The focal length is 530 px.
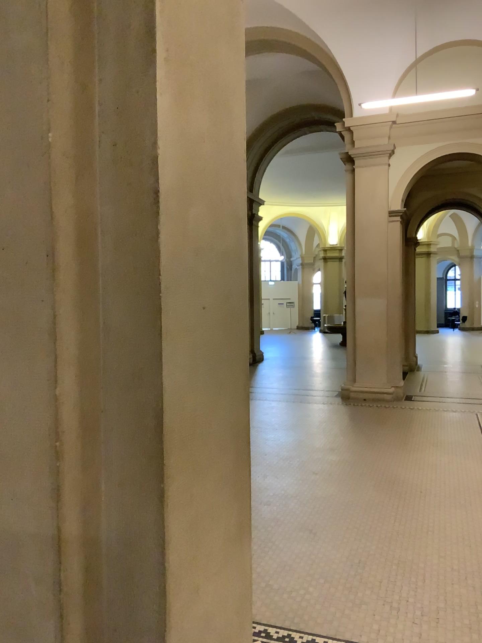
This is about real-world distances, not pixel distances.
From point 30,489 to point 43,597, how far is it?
261mm

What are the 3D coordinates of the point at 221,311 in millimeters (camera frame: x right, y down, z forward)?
(-61, -10, 1722)

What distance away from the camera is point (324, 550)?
11.5ft

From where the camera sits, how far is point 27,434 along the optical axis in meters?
1.28

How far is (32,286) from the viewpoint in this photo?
1.27 m

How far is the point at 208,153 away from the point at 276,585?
2.54 m

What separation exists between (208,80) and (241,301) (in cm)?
72

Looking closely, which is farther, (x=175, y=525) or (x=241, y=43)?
(x=241, y=43)

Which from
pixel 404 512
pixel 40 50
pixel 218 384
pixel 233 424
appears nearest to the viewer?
pixel 40 50

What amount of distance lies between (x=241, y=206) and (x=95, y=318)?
71cm

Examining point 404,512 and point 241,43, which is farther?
point 404,512

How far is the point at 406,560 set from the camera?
338 centimetres

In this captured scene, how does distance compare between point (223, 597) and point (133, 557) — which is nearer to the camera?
point (133, 557)

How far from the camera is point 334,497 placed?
14.5 ft

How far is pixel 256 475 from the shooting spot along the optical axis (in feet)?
16.3

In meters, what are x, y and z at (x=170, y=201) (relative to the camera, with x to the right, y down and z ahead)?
(-0.18, -0.30, 1.42)

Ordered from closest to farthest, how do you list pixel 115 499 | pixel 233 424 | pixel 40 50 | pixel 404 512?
pixel 40 50 < pixel 115 499 < pixel 233 424 < pixel 404 512

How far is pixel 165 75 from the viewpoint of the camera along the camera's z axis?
1.40 metres

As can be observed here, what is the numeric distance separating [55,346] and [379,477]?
420cm

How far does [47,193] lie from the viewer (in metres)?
1.24

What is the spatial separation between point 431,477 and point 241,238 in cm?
381

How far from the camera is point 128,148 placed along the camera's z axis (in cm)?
137

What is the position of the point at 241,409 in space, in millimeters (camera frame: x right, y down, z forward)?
(4, 338, 1903)
